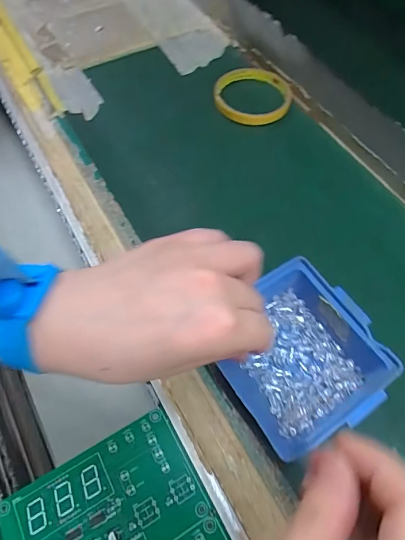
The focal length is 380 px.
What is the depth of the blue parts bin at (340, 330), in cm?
26.1
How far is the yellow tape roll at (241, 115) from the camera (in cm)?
42.7
